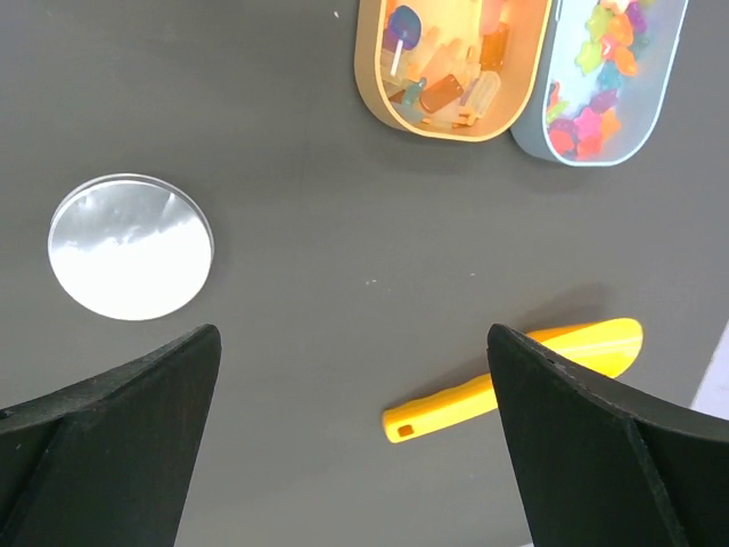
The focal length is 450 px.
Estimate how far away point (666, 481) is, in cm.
6.3
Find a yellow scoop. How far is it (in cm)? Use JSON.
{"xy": [450, 408], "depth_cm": 36.1}
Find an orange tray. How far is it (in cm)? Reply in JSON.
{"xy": [367, 57], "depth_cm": 23.8}
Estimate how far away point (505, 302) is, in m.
0.38
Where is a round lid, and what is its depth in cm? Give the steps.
Location: (131, 245)
Opposite edges: (130, 173), (130, 320)
Size in pixels = 320 − 173 = 147 px
True size ≈ 8.4 cm
Depth = focal length × true size / size in pixels = 450 × 8.4 / 147 = 25.7 cm
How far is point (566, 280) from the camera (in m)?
0.39
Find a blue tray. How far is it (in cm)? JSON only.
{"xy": [535, 135], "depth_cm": 29.0}
